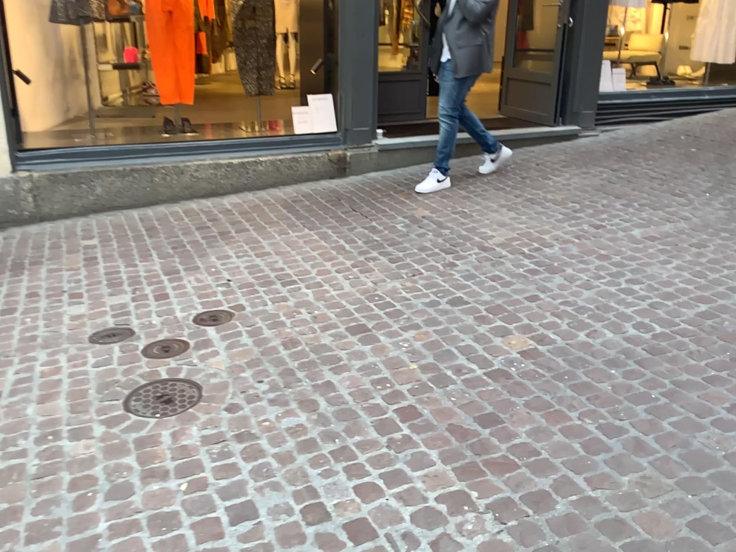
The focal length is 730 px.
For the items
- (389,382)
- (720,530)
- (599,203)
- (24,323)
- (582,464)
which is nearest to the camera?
(720,530)

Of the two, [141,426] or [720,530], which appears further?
[141,426]

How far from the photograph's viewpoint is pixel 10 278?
13.2 ft

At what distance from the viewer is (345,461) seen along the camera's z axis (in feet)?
7.61

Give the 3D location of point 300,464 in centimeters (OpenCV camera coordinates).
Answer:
(-22, 60, 231)

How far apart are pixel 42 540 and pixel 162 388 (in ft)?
2.84

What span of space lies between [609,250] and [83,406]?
278cm

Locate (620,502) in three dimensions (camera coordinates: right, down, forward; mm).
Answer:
(706, 635, 2087)

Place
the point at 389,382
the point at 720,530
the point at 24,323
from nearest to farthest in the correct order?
the point at 720,530 → the point at 389,382 → the point at 24,323

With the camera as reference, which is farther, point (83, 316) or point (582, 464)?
point (83, 316)

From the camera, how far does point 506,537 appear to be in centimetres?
197

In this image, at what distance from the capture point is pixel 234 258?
4.22 m

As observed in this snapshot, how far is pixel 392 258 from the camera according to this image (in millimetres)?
4088

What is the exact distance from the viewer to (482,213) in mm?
4763

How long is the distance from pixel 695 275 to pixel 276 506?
248 cm

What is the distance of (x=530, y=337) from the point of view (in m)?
3.10

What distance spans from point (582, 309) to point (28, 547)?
7.90ft

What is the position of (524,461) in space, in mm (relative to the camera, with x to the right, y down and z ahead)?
(481, 573, 2289)

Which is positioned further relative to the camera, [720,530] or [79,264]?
[79,264]

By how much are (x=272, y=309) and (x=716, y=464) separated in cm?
201

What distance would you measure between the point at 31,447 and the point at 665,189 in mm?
4241

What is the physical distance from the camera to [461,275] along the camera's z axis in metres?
3.79

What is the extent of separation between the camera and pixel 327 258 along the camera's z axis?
4145 mm
